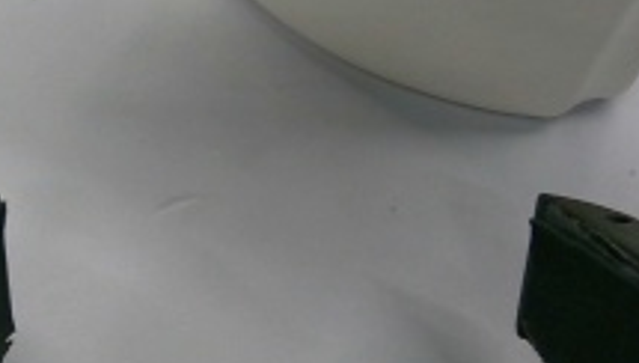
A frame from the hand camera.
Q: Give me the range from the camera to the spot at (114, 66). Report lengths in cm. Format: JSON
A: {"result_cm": 14.6}
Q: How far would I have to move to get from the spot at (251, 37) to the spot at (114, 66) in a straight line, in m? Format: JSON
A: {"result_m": 0.033}
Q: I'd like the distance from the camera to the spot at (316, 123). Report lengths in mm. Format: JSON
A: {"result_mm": 143}
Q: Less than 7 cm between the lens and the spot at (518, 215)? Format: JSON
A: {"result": false}
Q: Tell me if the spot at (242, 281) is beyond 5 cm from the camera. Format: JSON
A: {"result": true}
